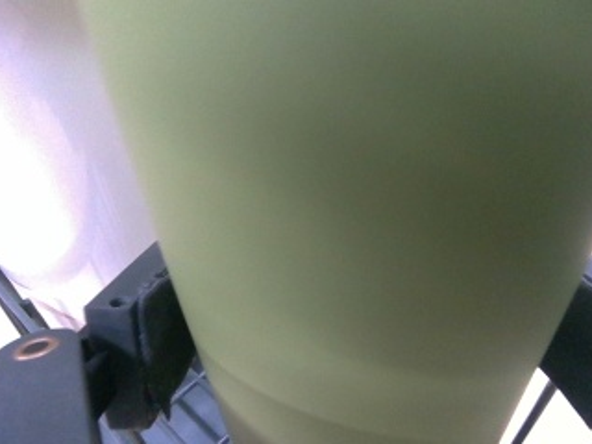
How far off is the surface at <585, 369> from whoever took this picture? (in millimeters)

70 mm.

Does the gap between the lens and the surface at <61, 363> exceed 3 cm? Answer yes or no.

Yes.

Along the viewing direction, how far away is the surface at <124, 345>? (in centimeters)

6.9 cm.

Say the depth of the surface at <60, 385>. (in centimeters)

5.6 cm.

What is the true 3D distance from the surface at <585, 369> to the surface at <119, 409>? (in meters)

0.084 m.

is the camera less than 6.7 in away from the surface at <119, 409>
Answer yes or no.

Yes.

